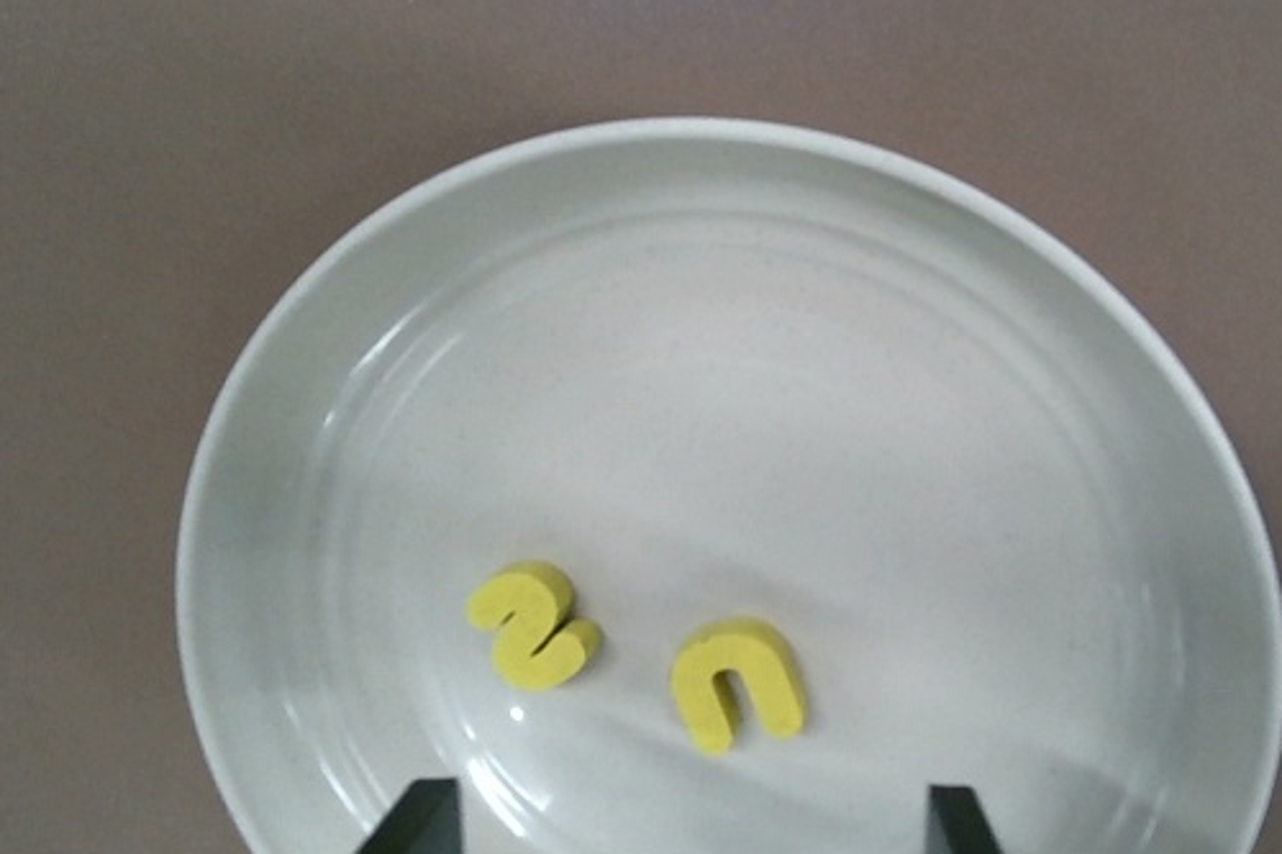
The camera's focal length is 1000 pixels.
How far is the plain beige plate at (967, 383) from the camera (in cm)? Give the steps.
Real size ≈ 19.4 cm
Edge pixels: (178, 596), (1280, 596)
Size in the image = 1280 - 178 = 1102 px
Depth = focal length × real size / size in the image = 1000 × 19.4 / 1102 = 17.6 cm
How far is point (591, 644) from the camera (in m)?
0.20
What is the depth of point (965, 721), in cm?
19.1
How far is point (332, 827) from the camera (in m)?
0.21
